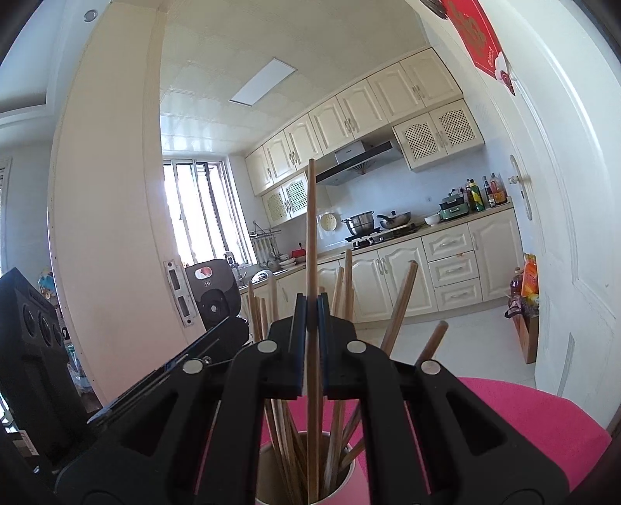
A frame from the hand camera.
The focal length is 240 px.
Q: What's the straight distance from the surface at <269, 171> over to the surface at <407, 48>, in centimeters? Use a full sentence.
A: The real-world distance between the surface at <269, 171> and the surface at <407, 48> is approximately 191.8 centimeters.
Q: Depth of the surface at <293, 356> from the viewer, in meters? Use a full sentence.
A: From where the picture was taken, the surface at <293, 356> is about 0.078 meters away.
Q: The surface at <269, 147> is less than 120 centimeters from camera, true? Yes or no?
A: no
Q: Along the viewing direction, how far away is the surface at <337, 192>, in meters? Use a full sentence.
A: In this image, the depth of the surface at <337, 192> is roughly 2.488 meters.
